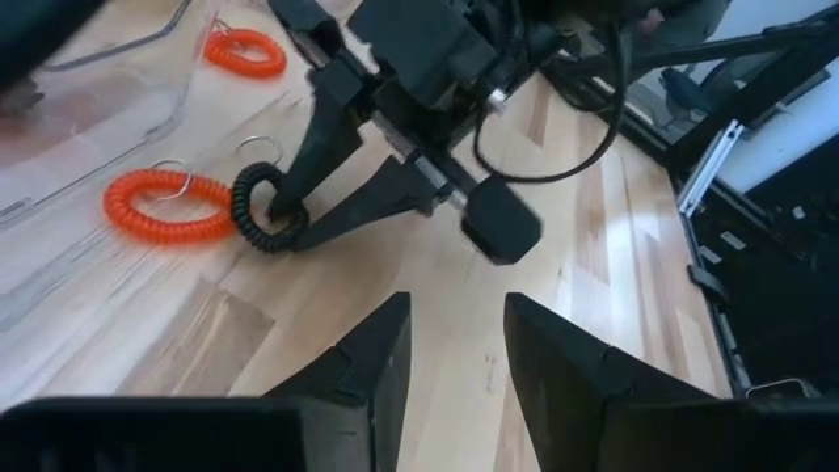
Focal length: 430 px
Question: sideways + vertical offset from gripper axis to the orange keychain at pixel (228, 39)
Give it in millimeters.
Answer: You'd move 147 mm to the left and 87 mm up.

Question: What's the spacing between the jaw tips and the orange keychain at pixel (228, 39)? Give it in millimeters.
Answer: Looks like 287 mm.

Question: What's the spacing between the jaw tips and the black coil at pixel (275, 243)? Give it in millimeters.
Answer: Looks like 142 mm.

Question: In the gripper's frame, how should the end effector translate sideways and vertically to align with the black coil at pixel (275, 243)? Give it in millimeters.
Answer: To line the gripper up with the black coil at pixel (275, 243) in its own frame, it should move 87 mm to the left and 22 mm down.

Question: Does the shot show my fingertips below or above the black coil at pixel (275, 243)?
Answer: The fingertips appear below the black coil at pixel (275, 243) in the shot.

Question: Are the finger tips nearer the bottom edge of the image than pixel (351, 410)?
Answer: No.

